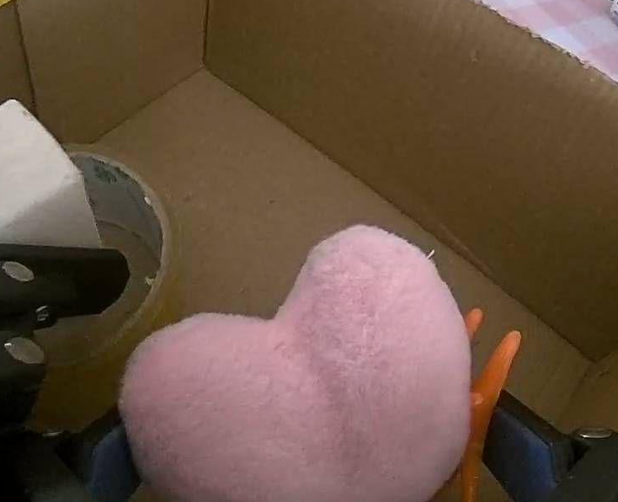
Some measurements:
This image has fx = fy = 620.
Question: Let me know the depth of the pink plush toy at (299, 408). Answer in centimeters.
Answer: 10.5

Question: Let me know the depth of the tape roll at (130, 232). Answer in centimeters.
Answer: 22.1

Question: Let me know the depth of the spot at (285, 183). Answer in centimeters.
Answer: 27.7

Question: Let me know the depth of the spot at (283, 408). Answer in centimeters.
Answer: 10.5

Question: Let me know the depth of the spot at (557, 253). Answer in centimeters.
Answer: 22.3

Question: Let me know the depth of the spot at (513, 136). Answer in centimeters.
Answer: 20.6

